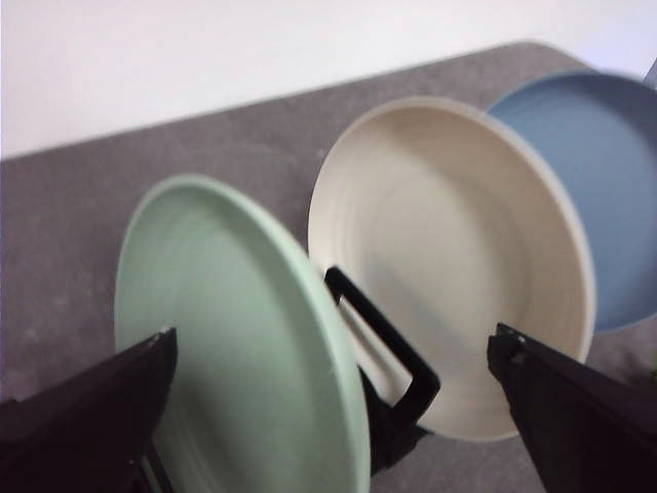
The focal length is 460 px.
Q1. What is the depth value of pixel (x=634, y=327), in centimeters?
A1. 42.5 centimeters

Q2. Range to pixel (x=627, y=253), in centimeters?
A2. 34.6 centimeters

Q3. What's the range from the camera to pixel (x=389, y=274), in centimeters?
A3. 33.0 centimeters

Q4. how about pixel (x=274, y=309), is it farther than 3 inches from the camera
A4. yes

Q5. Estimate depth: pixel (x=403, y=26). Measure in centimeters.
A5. 66.7 centimeters

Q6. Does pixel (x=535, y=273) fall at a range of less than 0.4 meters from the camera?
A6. yes

